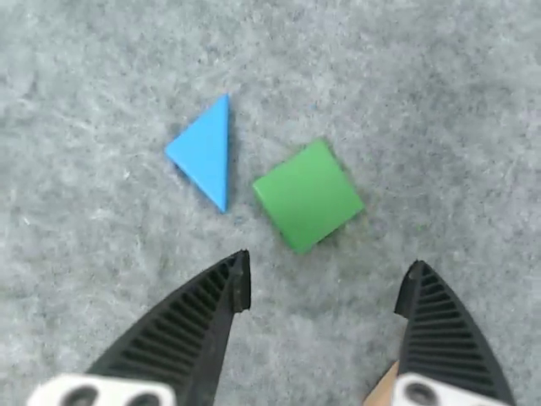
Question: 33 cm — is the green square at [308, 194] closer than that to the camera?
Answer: yes

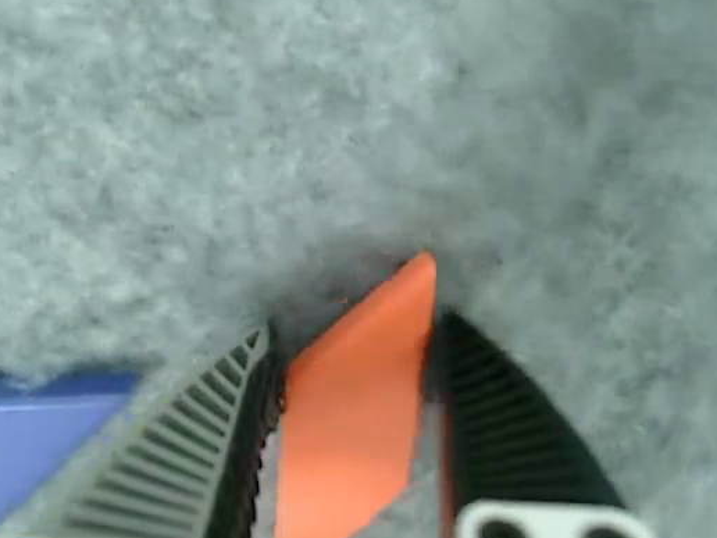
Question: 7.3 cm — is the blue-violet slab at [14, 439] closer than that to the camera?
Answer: no

